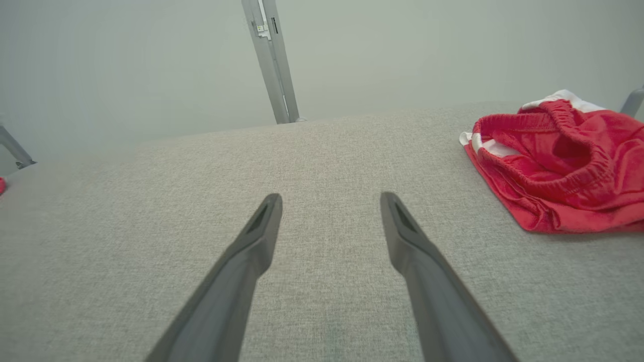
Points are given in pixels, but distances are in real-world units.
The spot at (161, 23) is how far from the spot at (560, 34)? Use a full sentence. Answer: The straight-line distance between the spot at (560, 34) and the spot at (161, 23) is 91.3cm.
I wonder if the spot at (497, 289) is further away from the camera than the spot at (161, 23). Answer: No.
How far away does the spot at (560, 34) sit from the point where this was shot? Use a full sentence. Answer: The spot at (560, 34) has a depth from the camera of 52.6cm.
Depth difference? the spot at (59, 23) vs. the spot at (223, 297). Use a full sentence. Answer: The front-to-back separation from the spot at (223, 297) back to the spot at (59, 23) is 50.4cm.
